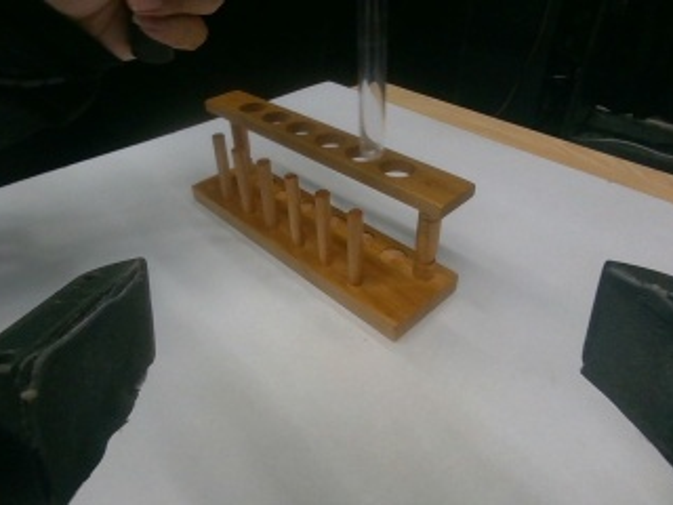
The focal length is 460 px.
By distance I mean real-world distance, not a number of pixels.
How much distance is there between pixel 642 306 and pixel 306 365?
22.0cm

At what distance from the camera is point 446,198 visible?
0.26 metres

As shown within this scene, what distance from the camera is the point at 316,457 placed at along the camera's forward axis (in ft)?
0.76

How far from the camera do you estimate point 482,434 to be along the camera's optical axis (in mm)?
239

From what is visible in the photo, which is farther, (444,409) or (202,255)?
(202,255)

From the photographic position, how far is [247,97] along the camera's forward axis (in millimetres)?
388

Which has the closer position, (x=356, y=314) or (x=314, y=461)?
(x=314, y=461)

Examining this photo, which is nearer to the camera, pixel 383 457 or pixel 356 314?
pixel 383 457

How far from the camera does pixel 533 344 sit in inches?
11.27

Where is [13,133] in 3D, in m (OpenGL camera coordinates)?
(-0.202, 0.074, -0.277)

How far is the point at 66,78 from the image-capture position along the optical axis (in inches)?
10.26

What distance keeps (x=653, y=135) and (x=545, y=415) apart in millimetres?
2053

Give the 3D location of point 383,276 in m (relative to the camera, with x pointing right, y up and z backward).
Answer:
(0.032, -0.016, -0.314)

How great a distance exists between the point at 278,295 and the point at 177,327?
2.78 inches

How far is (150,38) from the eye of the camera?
0.24 meters

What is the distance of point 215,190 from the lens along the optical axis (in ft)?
1.33

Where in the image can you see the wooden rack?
(329, 207)

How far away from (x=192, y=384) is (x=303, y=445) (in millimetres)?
77
